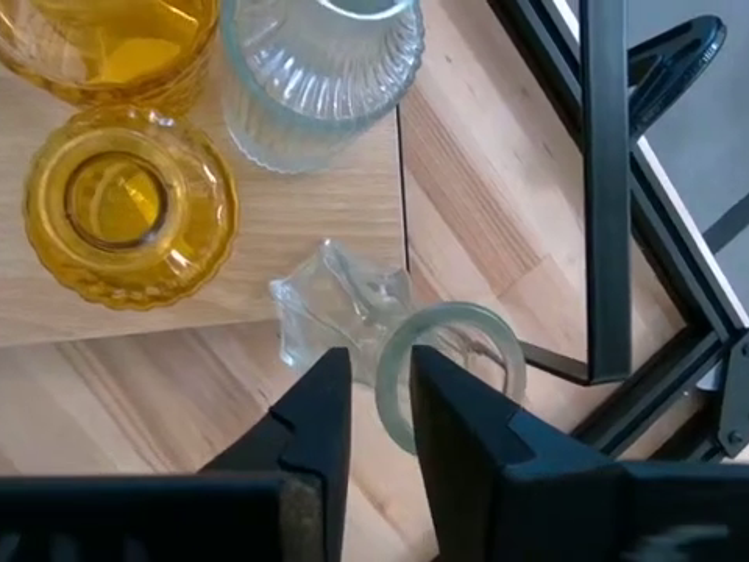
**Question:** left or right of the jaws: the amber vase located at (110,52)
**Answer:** To reach the amber vase located at (110,52), the hand has to go left.

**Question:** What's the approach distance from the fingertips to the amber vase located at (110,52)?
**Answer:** The approach depth from the fingertips to the amber vase located at (110,52) is about 5.0cm.

